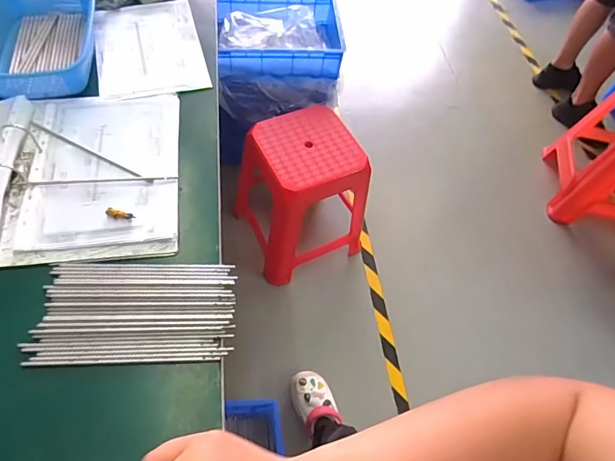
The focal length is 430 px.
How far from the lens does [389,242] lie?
7.226 ft

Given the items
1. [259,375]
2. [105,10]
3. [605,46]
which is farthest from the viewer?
[605,46]

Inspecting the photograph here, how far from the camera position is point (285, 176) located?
3.552 ft

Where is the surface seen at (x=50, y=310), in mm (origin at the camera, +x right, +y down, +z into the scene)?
(-347, 108, 558)

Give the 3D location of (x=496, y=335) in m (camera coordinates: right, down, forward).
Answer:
(0.777, 0.434, 1.809)

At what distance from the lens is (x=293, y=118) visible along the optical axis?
115.9cm

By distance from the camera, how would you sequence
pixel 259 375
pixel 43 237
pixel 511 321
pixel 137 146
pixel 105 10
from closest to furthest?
pixel 43 237 < pixel 137 146 < pixel 105 10 < pixel 259 375 < pixel 511 321

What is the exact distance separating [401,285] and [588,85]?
1.099 metres

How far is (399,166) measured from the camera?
2.100 m

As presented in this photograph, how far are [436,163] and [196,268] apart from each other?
1605mm

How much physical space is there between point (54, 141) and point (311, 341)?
84.0cm

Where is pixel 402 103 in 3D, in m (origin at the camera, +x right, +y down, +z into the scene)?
(0.440, -0.588, 2.011)

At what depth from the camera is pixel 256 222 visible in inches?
52.34

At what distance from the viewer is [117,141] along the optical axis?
0.707 metres

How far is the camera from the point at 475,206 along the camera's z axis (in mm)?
1852

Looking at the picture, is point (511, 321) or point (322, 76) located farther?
point (511, 321)

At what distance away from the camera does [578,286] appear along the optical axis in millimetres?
1554

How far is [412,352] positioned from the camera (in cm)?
206.5

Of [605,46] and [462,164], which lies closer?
[605,46]

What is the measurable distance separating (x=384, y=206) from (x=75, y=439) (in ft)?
6.091

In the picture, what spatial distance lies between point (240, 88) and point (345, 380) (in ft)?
2.922

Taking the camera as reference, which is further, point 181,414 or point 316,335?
point 316,335

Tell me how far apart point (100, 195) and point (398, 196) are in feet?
5.574
